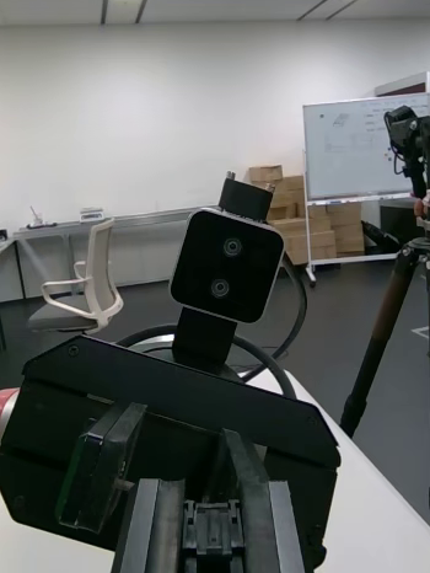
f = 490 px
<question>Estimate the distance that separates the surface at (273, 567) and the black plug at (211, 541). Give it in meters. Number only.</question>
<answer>0.015</answer>
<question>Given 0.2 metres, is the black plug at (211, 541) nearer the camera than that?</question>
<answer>Yes.</answer>
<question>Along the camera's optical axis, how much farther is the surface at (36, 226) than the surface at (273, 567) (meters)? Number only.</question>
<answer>4.512</answer>
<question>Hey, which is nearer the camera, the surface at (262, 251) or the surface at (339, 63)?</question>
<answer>surface at (262, 251)</answer>
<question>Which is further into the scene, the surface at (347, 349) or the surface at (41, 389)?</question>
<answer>surface at (347, 349)</answer>
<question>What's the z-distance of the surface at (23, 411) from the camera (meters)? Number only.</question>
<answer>0.163</answer>
